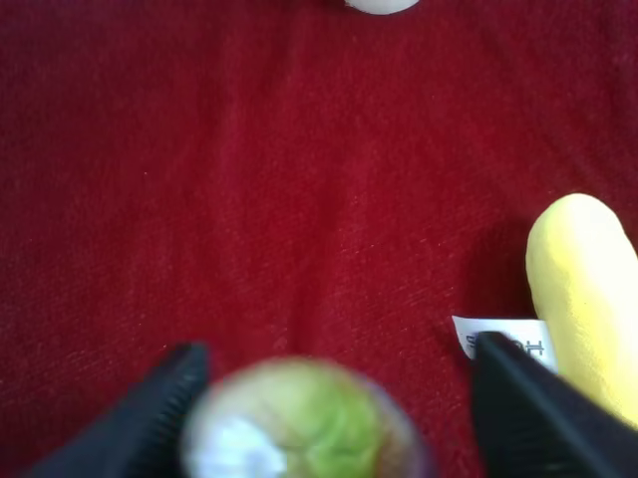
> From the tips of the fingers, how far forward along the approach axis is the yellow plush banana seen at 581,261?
9.1 centimetres
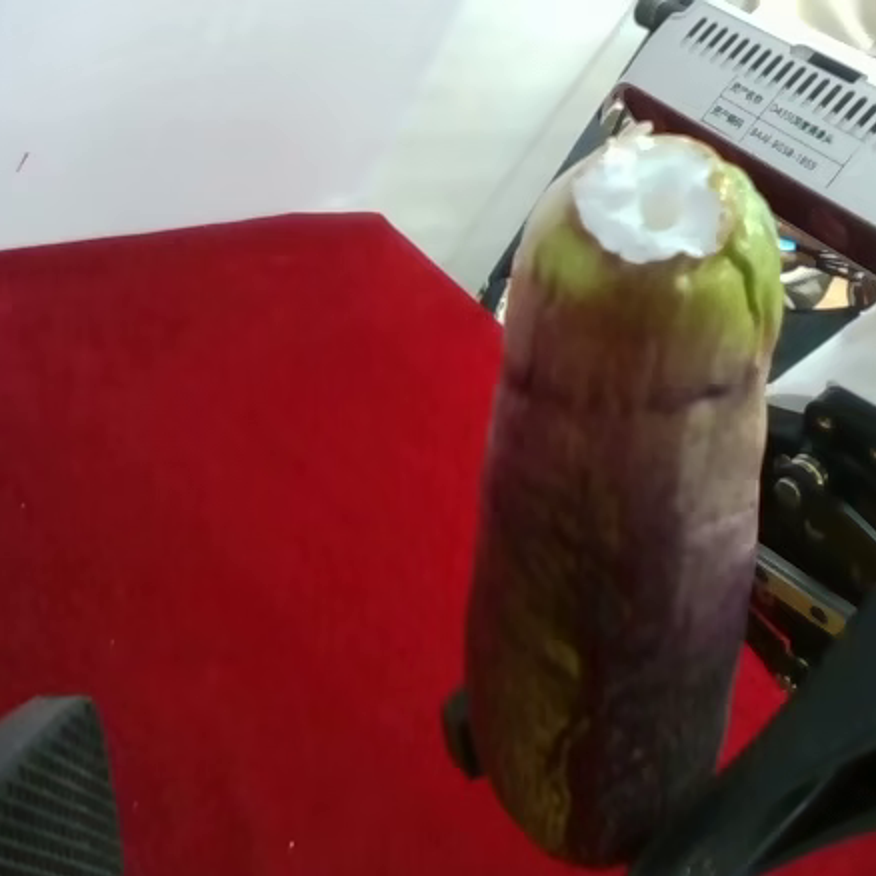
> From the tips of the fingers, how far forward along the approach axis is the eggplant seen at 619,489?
4.1 centimetres
